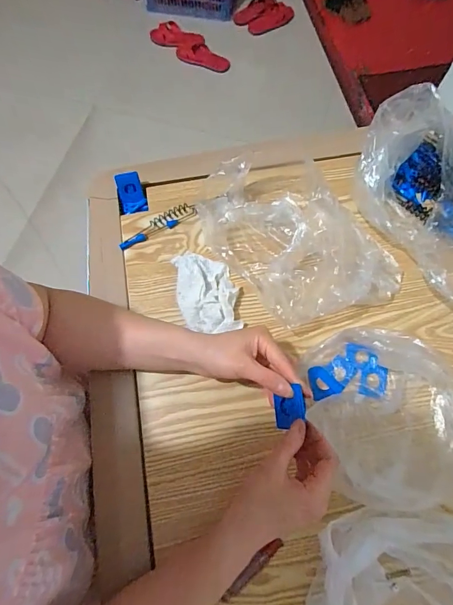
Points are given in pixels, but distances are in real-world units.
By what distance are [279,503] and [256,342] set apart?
0.494ft

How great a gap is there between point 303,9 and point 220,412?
86.73 inches

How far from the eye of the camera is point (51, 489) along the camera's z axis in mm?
350

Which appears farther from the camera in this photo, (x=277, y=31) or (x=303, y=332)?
(x=277, y=31)

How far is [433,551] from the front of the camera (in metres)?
0.374

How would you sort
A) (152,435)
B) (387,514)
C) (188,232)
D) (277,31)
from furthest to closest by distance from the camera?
(277,31) → (188,232) → (152,435) → (387,514)

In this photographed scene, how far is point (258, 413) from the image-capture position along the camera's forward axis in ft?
1.438

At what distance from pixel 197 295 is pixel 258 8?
199.0 cm

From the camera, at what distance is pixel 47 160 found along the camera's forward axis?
208.7 cm

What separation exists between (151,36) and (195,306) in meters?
1.877

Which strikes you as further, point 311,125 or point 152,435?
point 311,125

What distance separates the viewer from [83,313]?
434 mm

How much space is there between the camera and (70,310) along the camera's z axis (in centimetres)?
43.7

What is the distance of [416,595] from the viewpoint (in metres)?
0.375

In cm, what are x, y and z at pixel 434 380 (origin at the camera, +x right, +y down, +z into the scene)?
(24.0, 9.0, 42.6)

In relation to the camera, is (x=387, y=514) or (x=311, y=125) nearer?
(x=387, y=514)

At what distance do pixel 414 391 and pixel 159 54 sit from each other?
2.016m

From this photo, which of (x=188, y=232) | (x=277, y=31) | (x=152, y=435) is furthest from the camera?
(x=277, y=31)

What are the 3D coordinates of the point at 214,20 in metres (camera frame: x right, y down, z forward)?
(-0.062, -1.408, 1.847)

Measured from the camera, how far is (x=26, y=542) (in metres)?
0.303

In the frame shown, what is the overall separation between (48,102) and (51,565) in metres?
2.200

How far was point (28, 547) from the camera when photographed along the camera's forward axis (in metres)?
0.304

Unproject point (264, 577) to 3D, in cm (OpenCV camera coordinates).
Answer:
(3.9, 28.4, 38.3)
